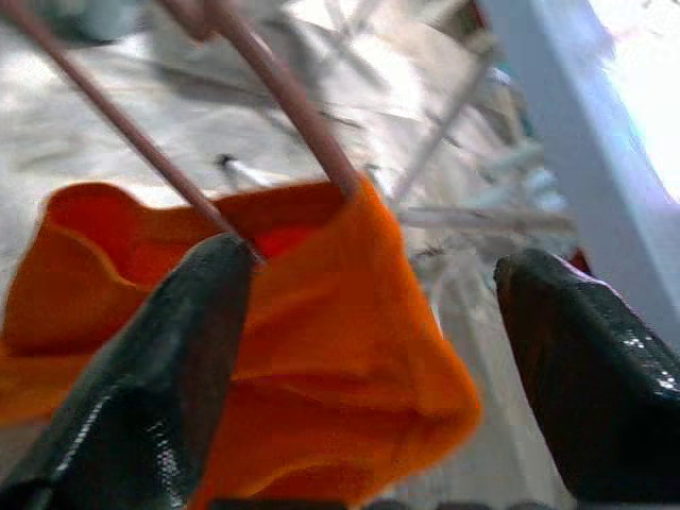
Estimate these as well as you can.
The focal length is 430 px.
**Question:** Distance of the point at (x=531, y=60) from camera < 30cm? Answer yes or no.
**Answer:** no

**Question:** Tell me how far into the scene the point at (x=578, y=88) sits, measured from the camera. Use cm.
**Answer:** 33.5cm

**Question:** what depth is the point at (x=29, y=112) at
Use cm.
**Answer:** 80.6cm

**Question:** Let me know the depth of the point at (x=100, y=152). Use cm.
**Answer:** 84.7cm

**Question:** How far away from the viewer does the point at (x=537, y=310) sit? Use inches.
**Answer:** 3.2in

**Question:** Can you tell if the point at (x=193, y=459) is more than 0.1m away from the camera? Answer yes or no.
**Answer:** no

